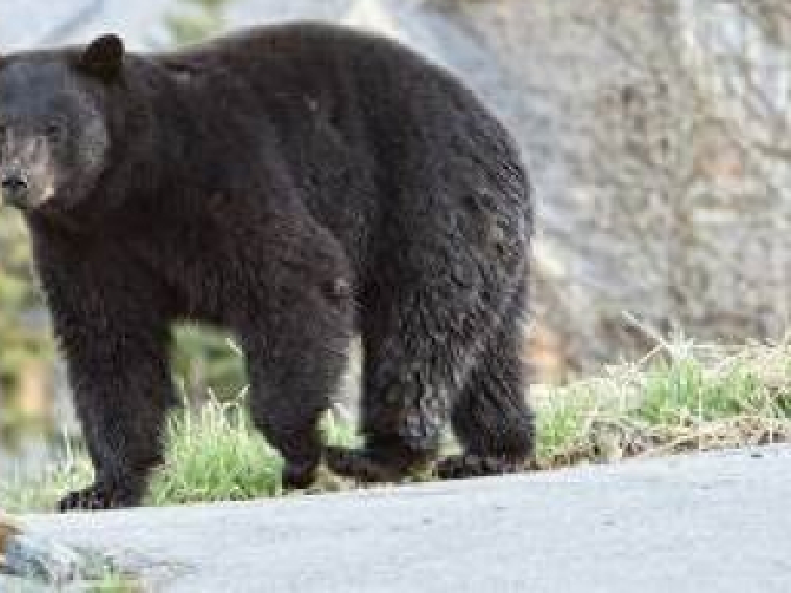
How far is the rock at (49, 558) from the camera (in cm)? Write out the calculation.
Edge pixels: (5, 550), (83, 567)
Physical span ≈ 19.8 cm
Span in the image = √((83 − 5)² + (567 − 550)²) = 80 px
Focal length ≈ 5890 px
Depth = focal length × physical span / span in the image = 5890 × 19.8 / 80 = 1457.8 cm
